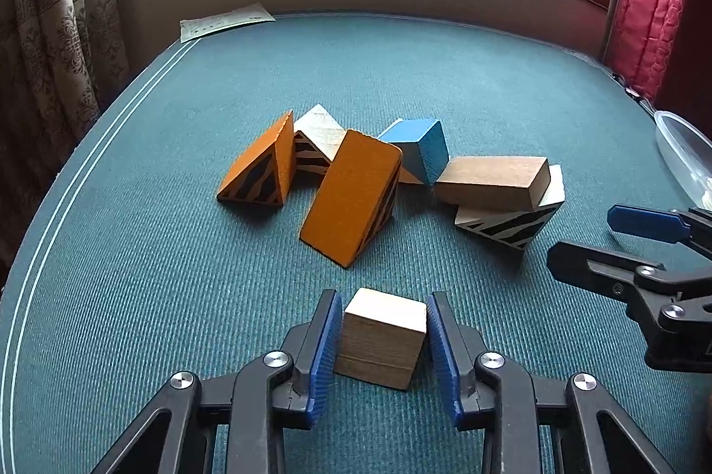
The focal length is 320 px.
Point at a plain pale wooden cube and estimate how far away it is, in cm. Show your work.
Pixel: (382, 335)
Opposite edges: (341, 329), (422, 348)
Size in pixels = √((422 - 341)² + (348 - 329)²) = 83 px
Real size ≈ 3.0 cm
Depth = focal length · real size / size in pixels = 320 · 3.0 / 83 = 11.6 cm
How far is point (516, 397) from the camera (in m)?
0.06
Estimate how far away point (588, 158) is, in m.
0.23
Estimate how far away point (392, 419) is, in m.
0.10
